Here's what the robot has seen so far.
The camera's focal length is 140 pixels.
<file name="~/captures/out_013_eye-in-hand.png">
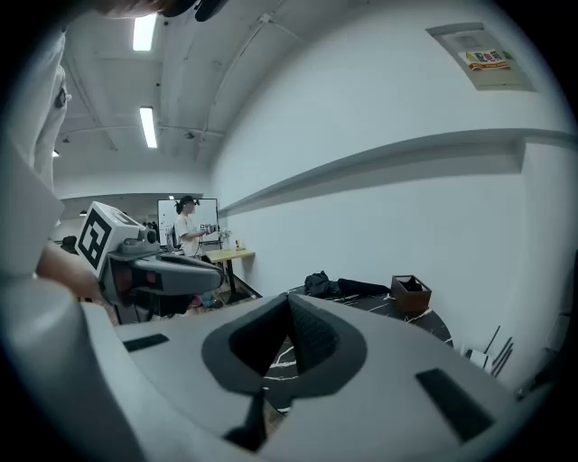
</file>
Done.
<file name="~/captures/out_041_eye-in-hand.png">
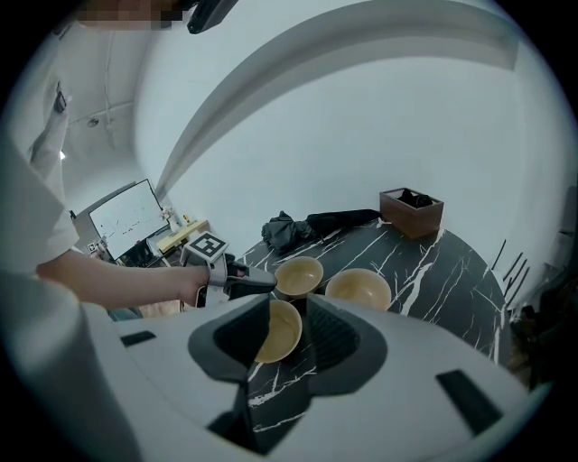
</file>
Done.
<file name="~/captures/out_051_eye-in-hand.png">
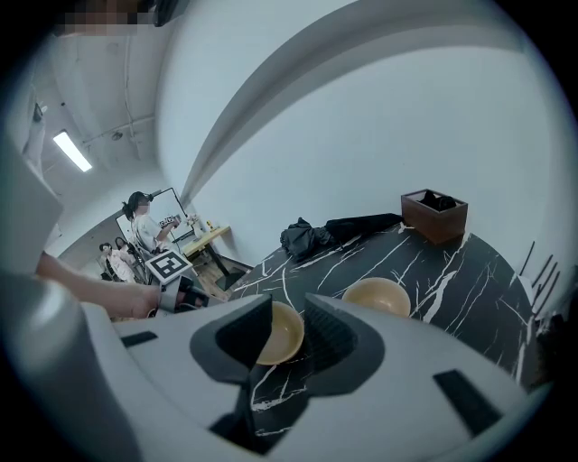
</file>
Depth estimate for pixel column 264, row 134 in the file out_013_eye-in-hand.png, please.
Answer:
132.7cm
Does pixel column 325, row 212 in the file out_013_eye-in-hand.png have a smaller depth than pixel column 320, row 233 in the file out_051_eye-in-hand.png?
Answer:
No
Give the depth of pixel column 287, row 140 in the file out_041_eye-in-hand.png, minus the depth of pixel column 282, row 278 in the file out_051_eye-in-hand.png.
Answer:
16.6cm
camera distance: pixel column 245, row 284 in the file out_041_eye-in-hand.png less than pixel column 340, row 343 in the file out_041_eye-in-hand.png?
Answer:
No
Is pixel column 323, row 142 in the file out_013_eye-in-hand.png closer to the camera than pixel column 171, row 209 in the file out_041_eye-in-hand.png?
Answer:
Yes
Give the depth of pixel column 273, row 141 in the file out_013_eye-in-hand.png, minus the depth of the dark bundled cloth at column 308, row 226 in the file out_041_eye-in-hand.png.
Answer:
70.5cm
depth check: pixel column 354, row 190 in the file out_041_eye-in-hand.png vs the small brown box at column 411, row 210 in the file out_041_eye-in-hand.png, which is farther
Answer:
Pixel column 354, row 190 in the file out_041_eye-in-hand.png
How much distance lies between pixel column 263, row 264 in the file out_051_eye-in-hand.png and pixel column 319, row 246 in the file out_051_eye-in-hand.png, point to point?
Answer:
23.3cm
